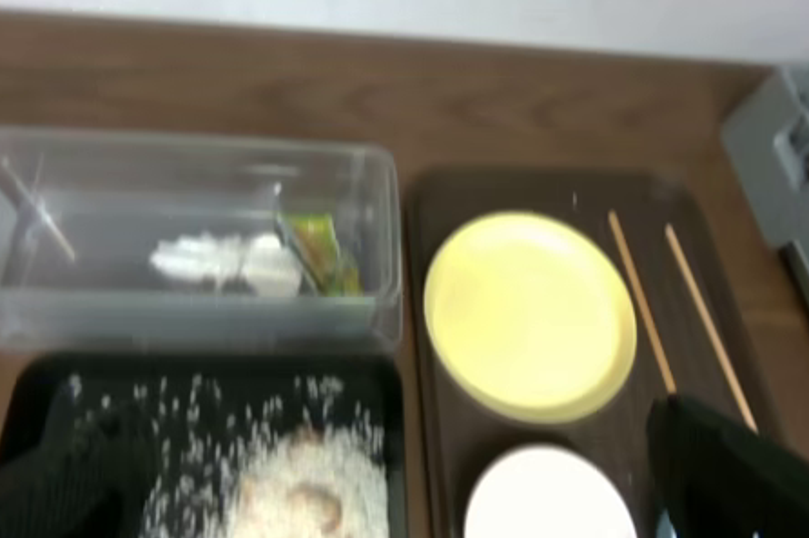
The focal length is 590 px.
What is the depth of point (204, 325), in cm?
42.7
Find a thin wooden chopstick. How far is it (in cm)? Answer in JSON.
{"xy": [670, 232], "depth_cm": 58.0}
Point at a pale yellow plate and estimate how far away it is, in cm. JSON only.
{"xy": [528, 310], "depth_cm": 51.8}
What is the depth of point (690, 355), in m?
0.518
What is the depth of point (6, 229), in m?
0.467
